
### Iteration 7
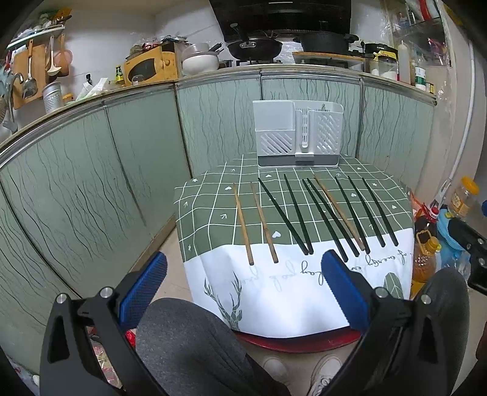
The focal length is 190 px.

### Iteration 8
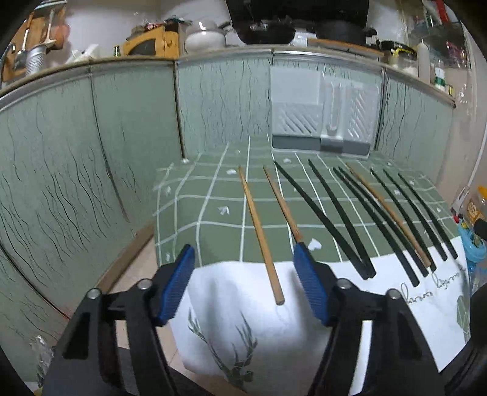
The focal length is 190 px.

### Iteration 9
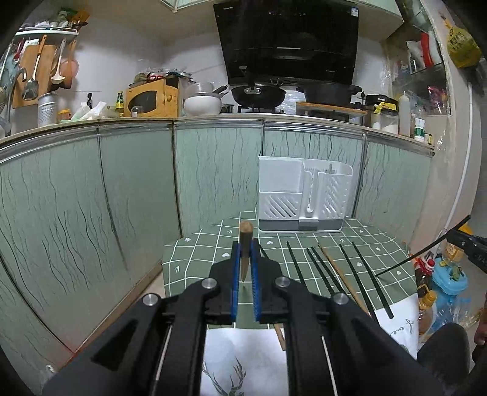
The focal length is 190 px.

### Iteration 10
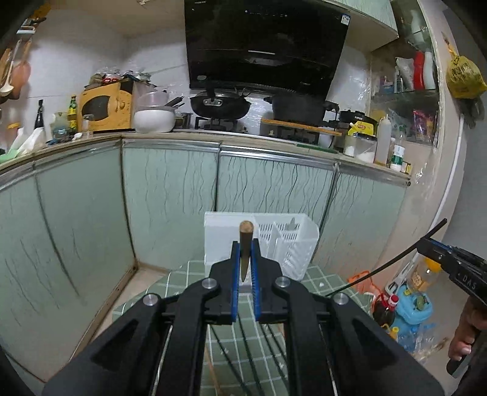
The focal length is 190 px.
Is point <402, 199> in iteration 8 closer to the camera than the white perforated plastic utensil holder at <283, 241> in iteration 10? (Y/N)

Y

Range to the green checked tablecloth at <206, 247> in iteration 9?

40.3 cm

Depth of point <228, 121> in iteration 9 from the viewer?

77.7 cm

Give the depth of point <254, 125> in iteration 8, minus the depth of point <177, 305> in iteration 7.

54.0 cm

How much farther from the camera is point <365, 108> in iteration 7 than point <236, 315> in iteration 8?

47.5 cm

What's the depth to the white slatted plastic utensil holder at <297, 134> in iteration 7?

45.6 cm

